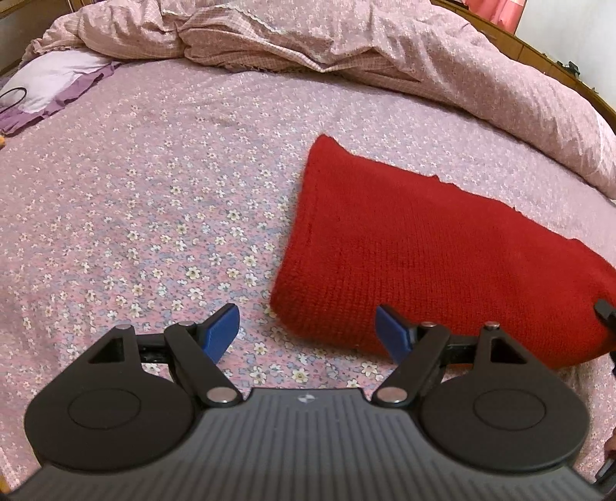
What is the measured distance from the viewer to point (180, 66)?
1.613ft

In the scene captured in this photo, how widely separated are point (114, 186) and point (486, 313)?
370mm

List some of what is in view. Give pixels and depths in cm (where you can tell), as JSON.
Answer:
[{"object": "rumpled pink duvet", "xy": [347, 42], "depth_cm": 45.8}, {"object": "lilac pillow", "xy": [50, 85]}, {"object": "flowered pink bedsheet", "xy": [154, 193], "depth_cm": 26.5}, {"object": "folded red knitted garment", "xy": [424, 254], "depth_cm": 20.9}]

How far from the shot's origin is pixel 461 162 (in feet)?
1.324

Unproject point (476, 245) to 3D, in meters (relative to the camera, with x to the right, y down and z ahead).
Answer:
(0.143, 0.002, 0.216)

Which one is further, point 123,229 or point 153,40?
point 153,40

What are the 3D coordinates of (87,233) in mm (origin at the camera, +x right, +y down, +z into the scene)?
(-216, -9, 221)

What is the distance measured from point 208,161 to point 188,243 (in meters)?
0.118

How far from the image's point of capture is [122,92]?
0.407m

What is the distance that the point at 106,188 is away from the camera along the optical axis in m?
0.260

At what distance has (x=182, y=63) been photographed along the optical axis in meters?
0.503

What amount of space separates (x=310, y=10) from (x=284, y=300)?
57.8 centimetres

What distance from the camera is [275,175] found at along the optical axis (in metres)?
0.305

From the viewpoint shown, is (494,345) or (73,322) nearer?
(494,345)

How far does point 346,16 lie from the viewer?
47.2cm

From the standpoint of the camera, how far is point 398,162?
0.371 metres

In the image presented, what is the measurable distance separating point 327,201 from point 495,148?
450 millimetres

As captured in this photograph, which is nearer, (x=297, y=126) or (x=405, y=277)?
(x=405, y=277)
